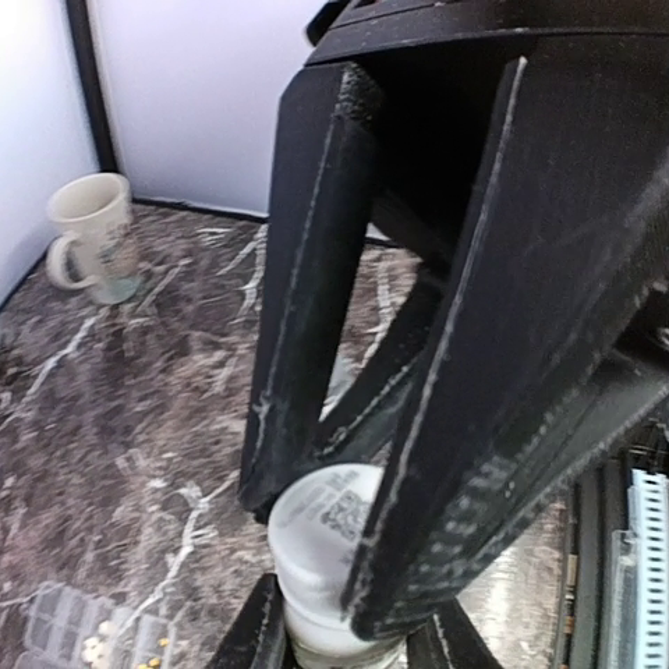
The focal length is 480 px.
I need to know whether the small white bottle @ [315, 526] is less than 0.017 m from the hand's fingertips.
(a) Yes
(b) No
b
